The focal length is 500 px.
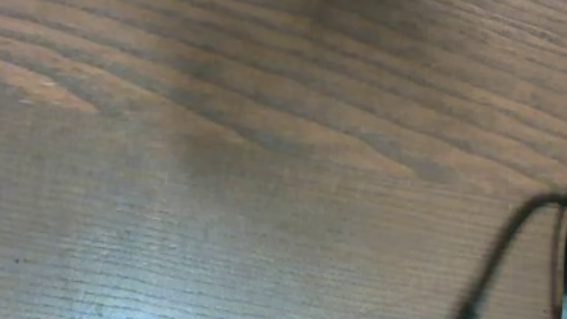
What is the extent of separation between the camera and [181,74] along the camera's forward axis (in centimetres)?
24.8

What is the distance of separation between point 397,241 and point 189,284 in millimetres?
108

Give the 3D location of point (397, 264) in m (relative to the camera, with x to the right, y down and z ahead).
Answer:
(0.060, 0.055, 0.254)

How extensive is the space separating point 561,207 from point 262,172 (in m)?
0.168

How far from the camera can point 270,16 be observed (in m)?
0.255

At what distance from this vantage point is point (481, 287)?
10.19 inches

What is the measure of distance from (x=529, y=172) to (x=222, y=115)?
0.168 metres

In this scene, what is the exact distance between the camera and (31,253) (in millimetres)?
235

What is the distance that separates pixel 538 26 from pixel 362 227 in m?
0.150

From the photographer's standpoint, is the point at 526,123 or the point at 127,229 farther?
the point at 526,123

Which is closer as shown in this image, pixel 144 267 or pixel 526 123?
pixel 144 267

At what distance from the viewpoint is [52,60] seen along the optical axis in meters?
0.242

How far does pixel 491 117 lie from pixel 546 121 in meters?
0.034

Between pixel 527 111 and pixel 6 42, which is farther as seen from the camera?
pixel 527 111

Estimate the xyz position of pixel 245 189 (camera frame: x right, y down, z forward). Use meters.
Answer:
(-0.018, 0.015, 0.248)

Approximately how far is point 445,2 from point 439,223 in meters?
0.118

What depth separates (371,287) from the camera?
0.252 m

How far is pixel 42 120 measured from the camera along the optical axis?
0.787 feet

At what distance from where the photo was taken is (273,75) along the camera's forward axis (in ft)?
0.831

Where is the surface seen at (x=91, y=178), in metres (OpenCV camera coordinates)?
(-0.090, 0.009, 0.240)

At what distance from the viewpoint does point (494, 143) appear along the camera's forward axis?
0.265m
